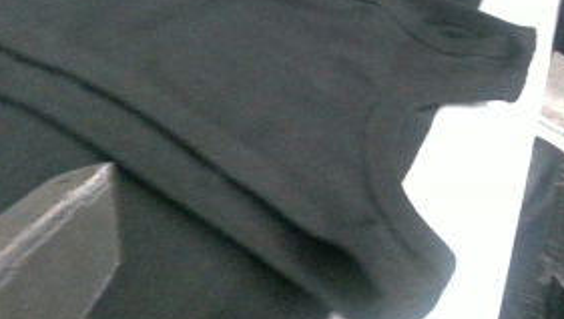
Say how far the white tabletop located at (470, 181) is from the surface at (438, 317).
The vector from the white tabletop located at (470, 181) to the surface at (438, 317) has a length of 0.075 meters.
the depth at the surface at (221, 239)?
The range from the camera to the surface at (221, 239) is 0.165 meters.
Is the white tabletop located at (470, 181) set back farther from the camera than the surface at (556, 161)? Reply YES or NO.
NO
